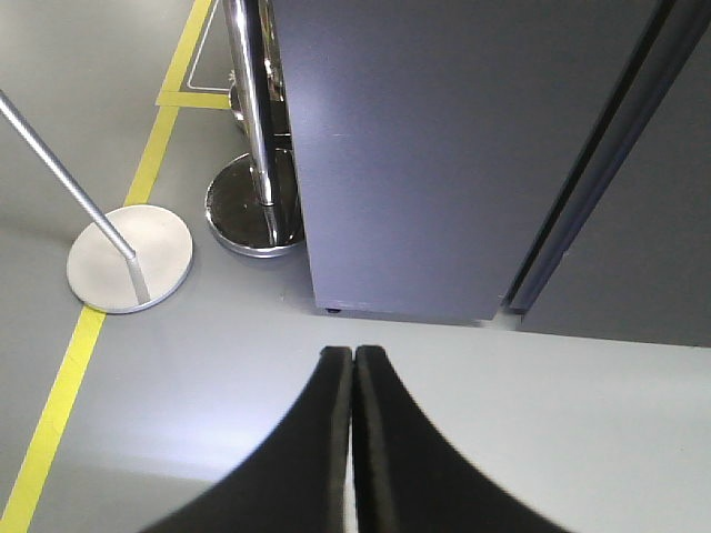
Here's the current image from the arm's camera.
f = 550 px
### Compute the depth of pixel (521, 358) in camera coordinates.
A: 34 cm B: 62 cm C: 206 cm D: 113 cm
D

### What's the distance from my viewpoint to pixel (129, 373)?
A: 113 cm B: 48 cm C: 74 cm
A

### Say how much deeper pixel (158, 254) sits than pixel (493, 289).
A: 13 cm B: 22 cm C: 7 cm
B

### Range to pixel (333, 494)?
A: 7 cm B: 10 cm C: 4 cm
A

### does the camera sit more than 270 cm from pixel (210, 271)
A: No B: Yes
A

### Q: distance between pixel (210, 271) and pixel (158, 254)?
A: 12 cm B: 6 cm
A

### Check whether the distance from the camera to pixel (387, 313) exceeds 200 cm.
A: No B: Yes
A

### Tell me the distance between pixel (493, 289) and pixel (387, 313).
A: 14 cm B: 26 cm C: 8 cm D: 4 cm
B

